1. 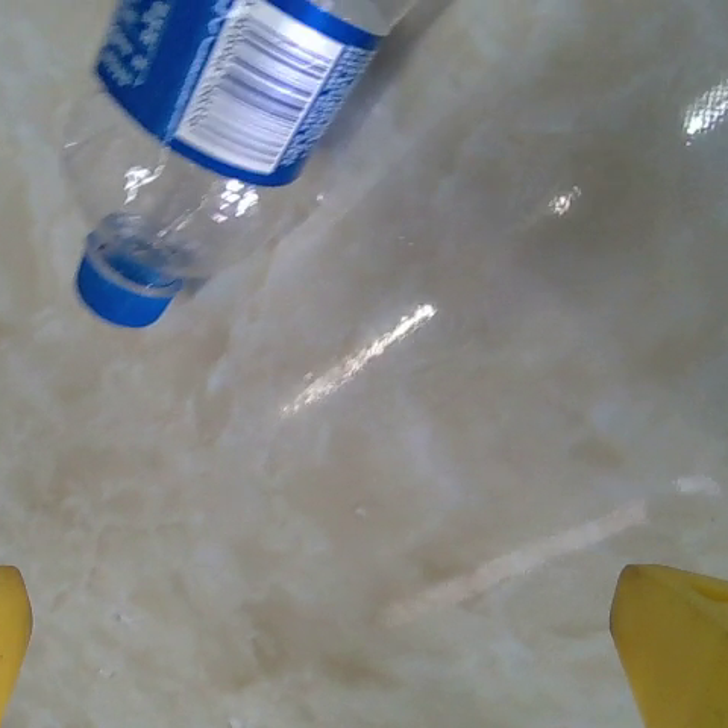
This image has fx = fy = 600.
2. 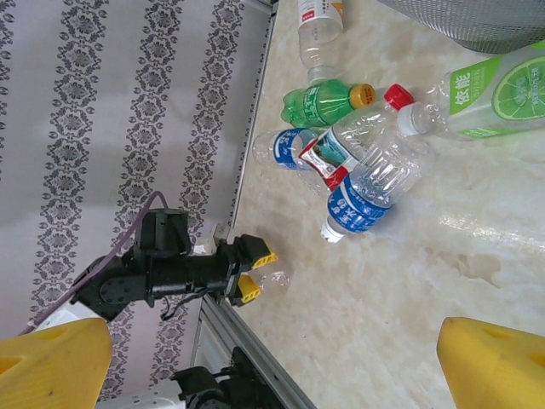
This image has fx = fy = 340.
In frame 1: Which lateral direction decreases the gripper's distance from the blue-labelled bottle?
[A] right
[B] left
B
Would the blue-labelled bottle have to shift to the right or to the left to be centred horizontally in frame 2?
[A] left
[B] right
A
